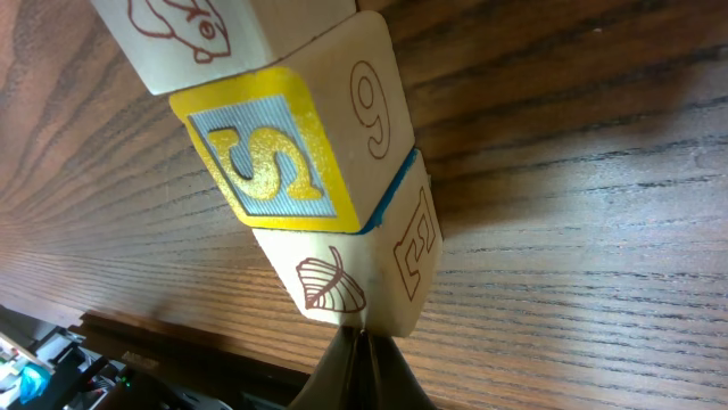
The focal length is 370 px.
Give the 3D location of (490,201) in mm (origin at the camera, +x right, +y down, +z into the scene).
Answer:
(31, -1, 88)

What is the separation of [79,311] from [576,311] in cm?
43.6

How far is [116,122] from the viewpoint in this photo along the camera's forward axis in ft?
0.433

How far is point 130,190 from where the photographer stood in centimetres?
16.0

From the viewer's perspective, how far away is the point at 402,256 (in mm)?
78

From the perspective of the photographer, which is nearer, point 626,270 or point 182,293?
point 626,270

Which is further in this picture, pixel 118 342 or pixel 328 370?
pixel 118 342

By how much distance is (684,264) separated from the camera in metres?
0.078

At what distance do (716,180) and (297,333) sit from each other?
16.3 cm

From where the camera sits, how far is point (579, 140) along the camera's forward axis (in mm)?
71

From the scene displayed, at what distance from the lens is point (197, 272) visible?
183 millimetres

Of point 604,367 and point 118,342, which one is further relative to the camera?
point 118,342

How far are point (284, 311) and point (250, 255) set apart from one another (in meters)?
0.035

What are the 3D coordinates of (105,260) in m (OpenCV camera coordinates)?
(-0.162, 0.036, 0.232)

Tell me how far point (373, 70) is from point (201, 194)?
0.315 feet

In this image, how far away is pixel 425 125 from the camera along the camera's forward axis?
8.3cm

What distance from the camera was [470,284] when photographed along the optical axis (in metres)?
0.108
